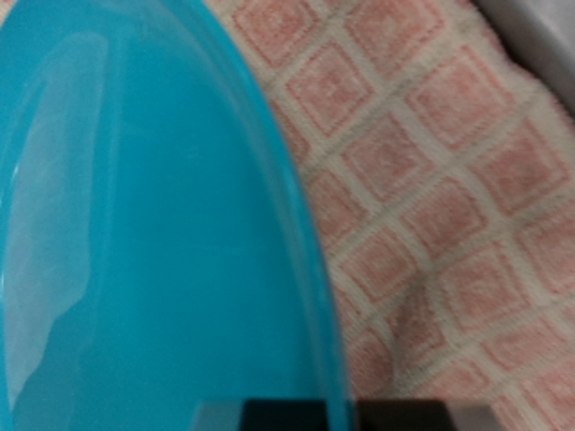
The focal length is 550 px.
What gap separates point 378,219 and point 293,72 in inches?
1.73

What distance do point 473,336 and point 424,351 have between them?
0.042 feet

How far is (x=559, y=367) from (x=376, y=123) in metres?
0.081

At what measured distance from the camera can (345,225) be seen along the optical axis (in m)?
0.147

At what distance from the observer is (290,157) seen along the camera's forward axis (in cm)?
14.5

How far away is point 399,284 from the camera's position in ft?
0.490

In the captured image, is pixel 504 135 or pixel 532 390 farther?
pixel 532 390

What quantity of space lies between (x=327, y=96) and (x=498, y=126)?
0.136ft

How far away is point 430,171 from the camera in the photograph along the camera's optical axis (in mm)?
136

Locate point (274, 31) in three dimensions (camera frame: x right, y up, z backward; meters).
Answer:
(-0.006, 0.046, -0.139)

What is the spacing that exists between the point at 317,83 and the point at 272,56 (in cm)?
1.4

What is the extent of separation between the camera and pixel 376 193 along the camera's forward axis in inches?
5.61

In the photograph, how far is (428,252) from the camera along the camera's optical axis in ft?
0.471

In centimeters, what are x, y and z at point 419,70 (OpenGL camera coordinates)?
(2.8, 3.3, -12.7)

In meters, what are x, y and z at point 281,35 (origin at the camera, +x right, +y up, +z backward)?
(-0.004, 0.045, -0.138)

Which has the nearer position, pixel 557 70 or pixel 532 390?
pixel 557 70

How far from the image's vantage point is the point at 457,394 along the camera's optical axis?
5.87 inches

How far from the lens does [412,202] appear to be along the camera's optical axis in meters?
0.141

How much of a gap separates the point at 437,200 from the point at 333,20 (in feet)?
0.167

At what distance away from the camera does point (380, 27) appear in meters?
0.128
